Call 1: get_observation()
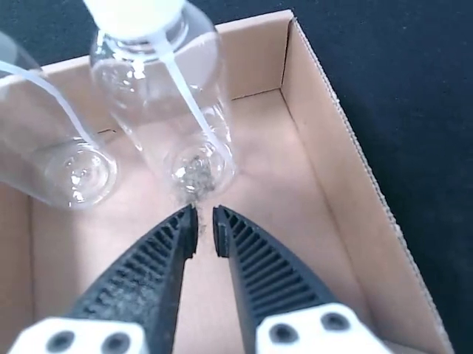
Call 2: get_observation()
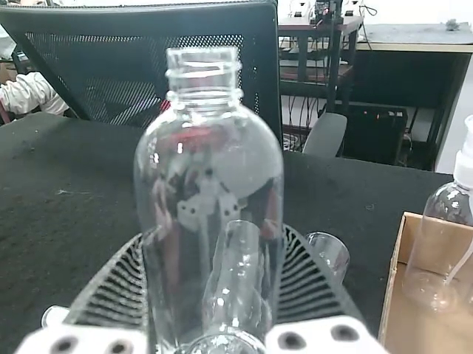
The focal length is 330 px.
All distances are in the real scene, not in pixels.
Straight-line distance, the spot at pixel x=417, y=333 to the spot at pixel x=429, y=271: 5.5 cm.
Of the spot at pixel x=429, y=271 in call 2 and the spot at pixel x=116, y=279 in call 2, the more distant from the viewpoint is the spot at pixel x=429, y=271 in call 2.
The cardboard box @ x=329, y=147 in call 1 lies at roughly 14.3 cm from the camera.
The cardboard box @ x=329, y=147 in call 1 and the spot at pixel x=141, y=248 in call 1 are 8.7 cm apart.
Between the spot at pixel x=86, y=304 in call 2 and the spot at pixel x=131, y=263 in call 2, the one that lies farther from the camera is the spot at pixel x=131, y=263 in call 2.
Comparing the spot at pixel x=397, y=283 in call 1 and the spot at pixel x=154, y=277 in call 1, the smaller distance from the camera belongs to the spot at pixel x=154, y=277 in call 1.
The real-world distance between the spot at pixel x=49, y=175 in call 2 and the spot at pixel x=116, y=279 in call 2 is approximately 51.5 cm.
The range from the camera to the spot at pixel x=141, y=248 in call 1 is 10.2 cm.
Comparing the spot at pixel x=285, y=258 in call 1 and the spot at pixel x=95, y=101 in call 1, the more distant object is the spot at pixel x=95, y=101 in call 1.
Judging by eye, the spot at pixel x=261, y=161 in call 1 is 17.1 cm from the camera.
